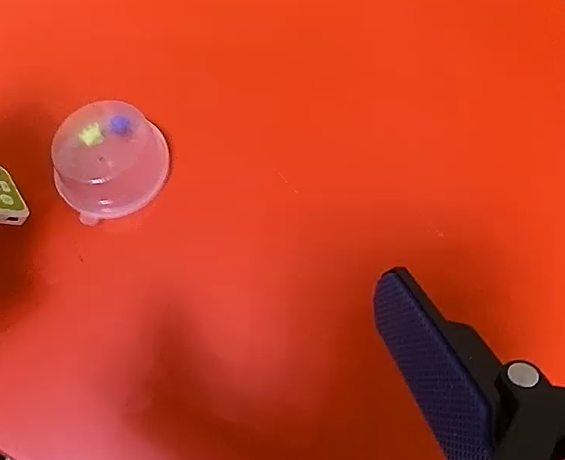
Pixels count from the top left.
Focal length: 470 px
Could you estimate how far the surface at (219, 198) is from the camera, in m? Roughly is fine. Looks like 0.22 m.
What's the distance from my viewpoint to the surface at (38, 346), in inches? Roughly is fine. Approximately 7 in.
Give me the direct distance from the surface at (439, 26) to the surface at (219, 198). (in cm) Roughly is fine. About 19 cm.
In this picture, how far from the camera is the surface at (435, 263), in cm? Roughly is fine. Approximately 21 cm.
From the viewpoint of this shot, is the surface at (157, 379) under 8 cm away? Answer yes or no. no
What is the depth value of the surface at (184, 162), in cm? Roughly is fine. Roughly 23 cm.
